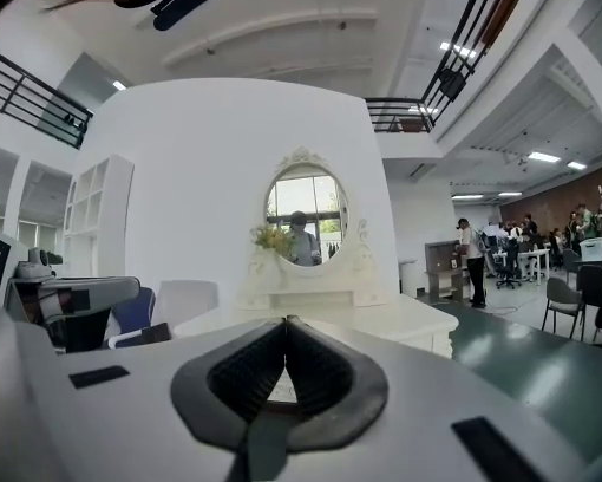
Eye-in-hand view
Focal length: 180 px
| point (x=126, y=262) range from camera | 41.1 in. |
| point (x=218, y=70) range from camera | 127.2 in. |
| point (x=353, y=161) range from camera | 36.3 in. |
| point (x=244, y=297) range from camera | 30.7 in. |
